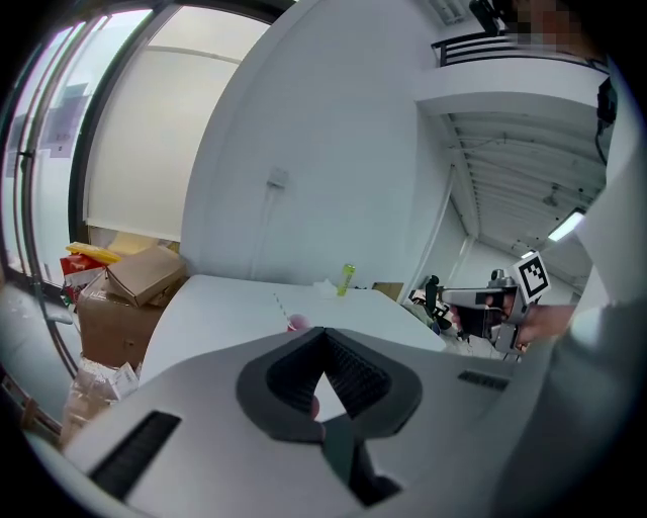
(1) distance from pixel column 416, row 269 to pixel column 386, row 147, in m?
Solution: It's about 1.54 m.
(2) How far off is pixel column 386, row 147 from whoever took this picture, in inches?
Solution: 35 in from the camera.
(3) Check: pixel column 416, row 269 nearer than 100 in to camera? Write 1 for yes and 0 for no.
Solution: 1
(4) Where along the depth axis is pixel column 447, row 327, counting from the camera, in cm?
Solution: Roughly 228 cm.
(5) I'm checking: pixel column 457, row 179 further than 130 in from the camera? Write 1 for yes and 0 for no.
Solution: 0
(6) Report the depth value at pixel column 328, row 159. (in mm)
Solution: It's roughly 722 mm from the lens.
